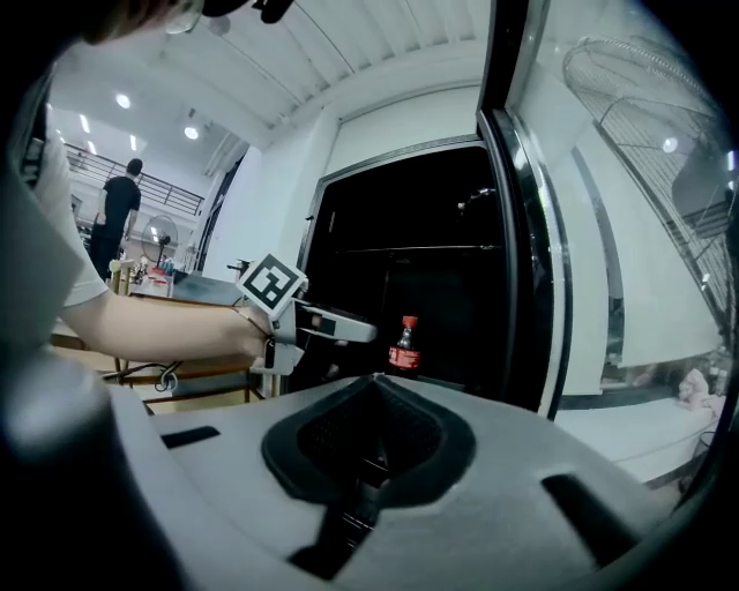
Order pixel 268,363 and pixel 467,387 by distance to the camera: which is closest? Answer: pixel 268,363
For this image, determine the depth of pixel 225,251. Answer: 5.6 feet
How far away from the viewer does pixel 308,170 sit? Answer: 4.0 feet
